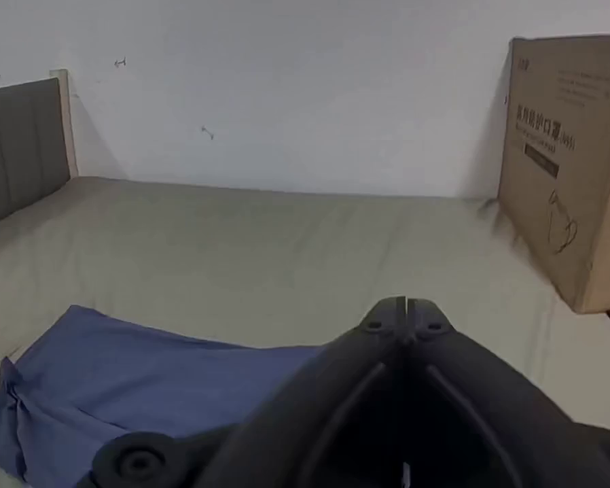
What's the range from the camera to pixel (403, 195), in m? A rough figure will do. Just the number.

1.17

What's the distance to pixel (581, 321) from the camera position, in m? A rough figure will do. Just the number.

0.56

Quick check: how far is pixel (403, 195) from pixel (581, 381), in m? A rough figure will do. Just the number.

0.81

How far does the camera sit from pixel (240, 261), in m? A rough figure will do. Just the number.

0.83

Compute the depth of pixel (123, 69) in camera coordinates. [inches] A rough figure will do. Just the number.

45

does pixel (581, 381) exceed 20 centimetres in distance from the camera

Yes

